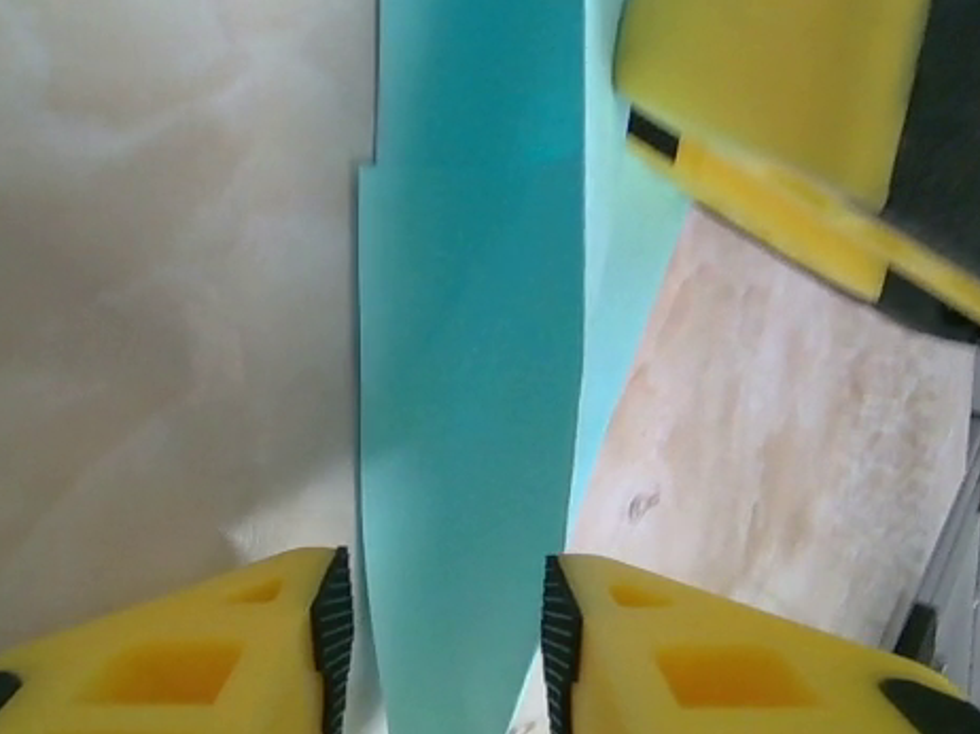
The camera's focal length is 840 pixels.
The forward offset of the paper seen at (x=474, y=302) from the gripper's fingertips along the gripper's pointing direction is 2.1 centimeters.
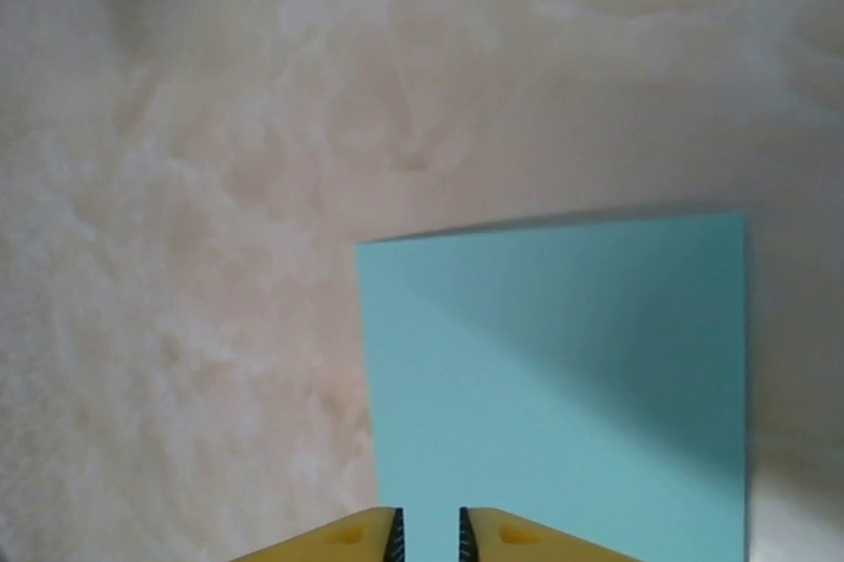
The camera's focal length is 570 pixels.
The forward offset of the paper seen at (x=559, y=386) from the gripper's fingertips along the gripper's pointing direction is 3.5 centimeters.
